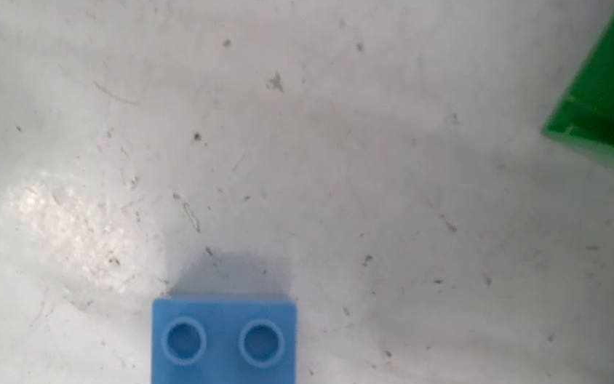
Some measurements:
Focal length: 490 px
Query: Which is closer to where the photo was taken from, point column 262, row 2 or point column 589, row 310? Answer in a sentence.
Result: Depth-wise, of point column 262, row 2 and point column 589, row 310, the nearer is point column 262, row 2.
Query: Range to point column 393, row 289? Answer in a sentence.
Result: The camera is separated from point column 393, row 289 by 13 cm.
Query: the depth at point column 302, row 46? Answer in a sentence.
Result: The camera sees point column 302, row 46 at a depth of 11 cm.
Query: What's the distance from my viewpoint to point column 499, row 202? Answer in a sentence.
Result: The scene depth at point column 499, row 202 is 12 cm.
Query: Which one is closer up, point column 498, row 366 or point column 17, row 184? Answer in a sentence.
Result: Out of point column 498, row 366 and point column 17, row 184, closest to the camera is point column 17, row 184.
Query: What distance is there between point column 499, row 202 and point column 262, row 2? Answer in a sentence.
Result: The segment joining point column 499, row 202 and point column 262, row 2 has a length of 7 cm.
